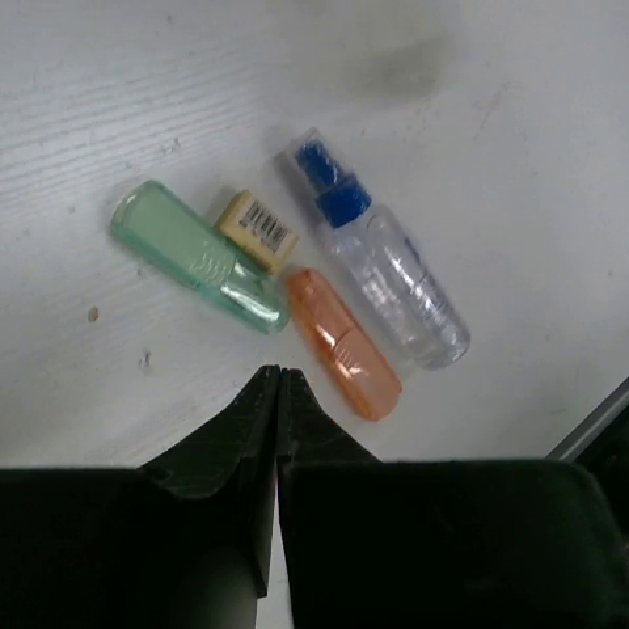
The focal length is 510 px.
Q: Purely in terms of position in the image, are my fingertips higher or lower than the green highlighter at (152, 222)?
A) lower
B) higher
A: A)
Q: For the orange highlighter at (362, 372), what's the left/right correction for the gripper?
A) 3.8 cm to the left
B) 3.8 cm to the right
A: B)
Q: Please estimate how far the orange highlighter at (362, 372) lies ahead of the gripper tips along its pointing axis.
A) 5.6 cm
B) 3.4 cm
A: A)
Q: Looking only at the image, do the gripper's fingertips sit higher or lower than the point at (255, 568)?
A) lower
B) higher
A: B)
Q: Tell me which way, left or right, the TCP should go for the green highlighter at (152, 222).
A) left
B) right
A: A)
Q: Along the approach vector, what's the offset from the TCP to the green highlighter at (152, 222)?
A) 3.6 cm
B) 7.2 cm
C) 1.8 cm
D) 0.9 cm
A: B)
